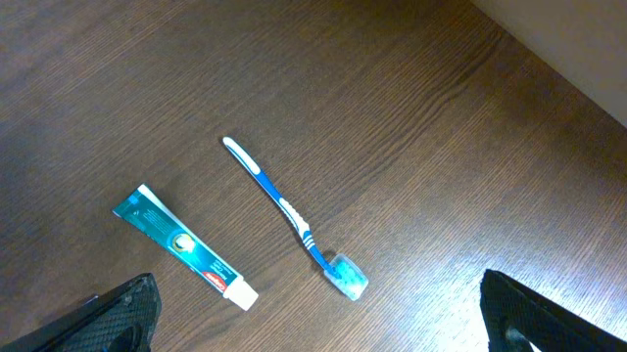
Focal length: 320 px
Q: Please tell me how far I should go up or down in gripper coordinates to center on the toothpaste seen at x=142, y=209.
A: Move 7.1 centimeters down.
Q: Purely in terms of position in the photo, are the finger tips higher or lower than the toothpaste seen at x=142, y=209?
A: The finger tips are lower in the photo.
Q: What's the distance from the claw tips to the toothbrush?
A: My estimate: 18.5 centimeters.
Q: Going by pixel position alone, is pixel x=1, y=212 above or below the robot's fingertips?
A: In the shot, pixel x=1, y=212 is above the robot's fingertips.
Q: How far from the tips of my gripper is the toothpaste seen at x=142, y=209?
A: The fingertips are 23.4 centimeters from the toothpaste.
